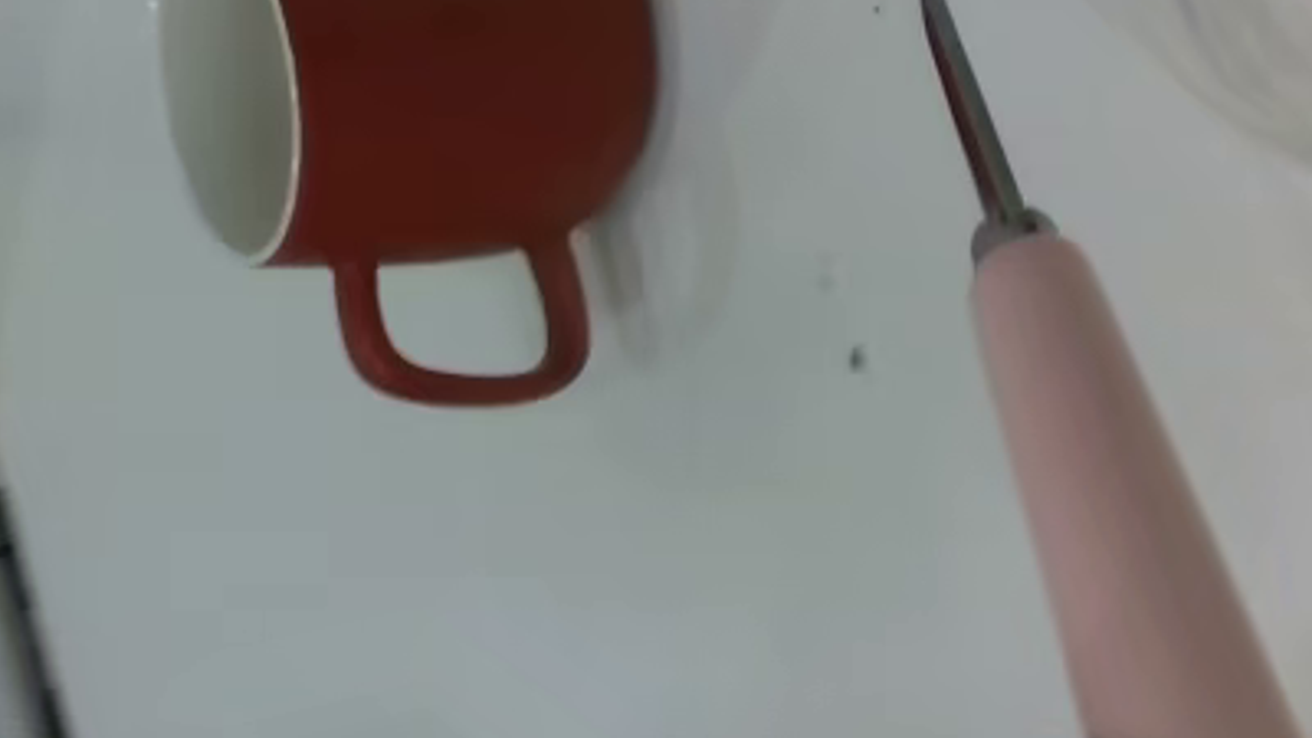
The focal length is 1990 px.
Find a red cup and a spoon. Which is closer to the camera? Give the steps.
Red cup: pixel (408, 34), depth ≈ 39.6 cm
Spoon: pixel (1179, 700), depth ≈ 12.0 cm
Compare the depths: 12.0 < 39.6
Closer to the camera: spoon
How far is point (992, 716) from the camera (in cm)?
37.3
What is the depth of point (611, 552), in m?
0.486
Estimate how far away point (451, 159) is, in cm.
40.7
